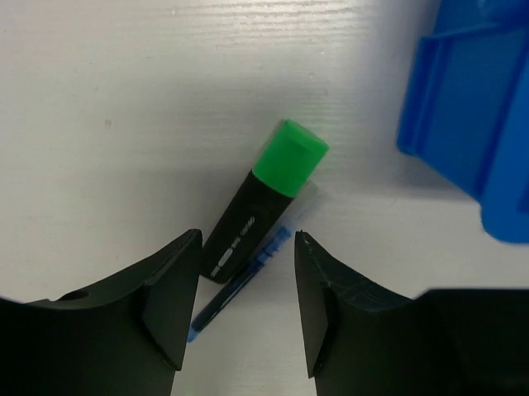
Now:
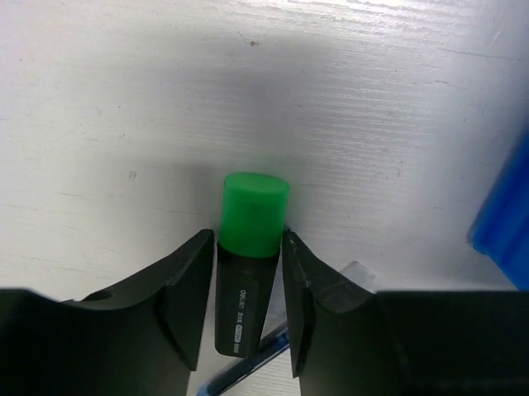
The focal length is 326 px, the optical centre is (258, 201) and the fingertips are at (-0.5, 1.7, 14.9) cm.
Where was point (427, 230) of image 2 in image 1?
[360, 141]
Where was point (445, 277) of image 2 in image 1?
[386, 185]
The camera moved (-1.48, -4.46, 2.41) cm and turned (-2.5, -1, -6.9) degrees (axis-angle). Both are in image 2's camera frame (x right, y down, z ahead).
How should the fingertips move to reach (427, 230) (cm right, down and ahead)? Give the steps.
Same point in image 1: (360, 141)
Lens distortion: small
Corrected for the turn = (360, 141) rotated by (2.5, 1, 6.9) degrees = (375, 139)
Parallax in y = 139 - 230 = -91 px
Pixels from centre = 139 - 201 = -62 px
Depth = (focal length * move down - pixels from centre * move ahead) / parallax = (326 * (-4.46) - (-62) * 2.41) / (-91) = (-1453.96 - (-149.42)) / (-91) = -1304.54 / (-91) = 14.3 cm
Right of the camera = (x - centre x) * depth / focal length = (427 - 258) * 14.3 / 326 = 7.4 cm
Down from the camera = (y - centre y) * depth / focal length = (230 - 201) * 14.3 / 326 = 1.3 cm
Offset = (right, down, depth) - fingertips = (7.4, 1.3, 14.3) - (-0.5, 1.7, 14.9) = (7.9, -0.4, -0.6) cm
Between the fingers? no
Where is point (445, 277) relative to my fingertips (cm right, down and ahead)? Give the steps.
Same point in image 1: (386, 185)
Lens distortion: small
Corrected for the turn = (386, 185) rotated by (2.5, 1, 6.9) degrees = (395, 187)
Parallax in y = 187 - 277 = -90 px
Pixels from centre = 187 - 201 = -14 px
Depth = (focal length * move down - pixels from centre * move ahead) / parallax = (326 * (-4.46) - (-14) * 2.41) / (-90) = (-1453.96 - (-33.74)) / (-90) = -1420.22 / (-90) = 15.8 cm
Right of the camera ~ 9.2 cm
Down from the camera ~ 3.8 cm
Offset = (right, down, depth) - fingertips = (9.2, 3.8, 15.8) - (-0.5, 1.7, 14.9) = (9.7, 2.1, 0.9) cm
Between the fingers? no
